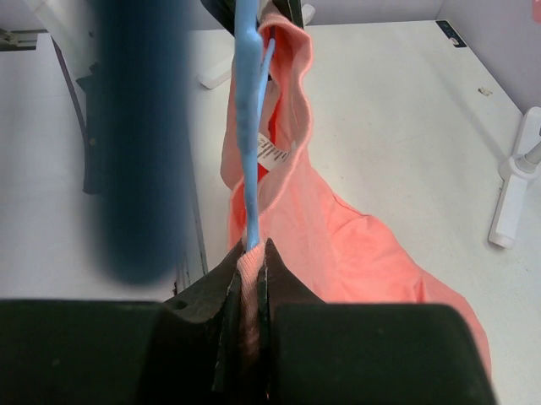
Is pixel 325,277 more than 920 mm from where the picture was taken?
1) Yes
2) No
2
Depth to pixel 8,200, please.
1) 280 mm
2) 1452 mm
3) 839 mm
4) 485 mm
4
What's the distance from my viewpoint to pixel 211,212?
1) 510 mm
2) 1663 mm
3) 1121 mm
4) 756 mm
1
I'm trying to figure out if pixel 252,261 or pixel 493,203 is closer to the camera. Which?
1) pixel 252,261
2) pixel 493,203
1
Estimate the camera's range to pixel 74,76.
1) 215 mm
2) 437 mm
2
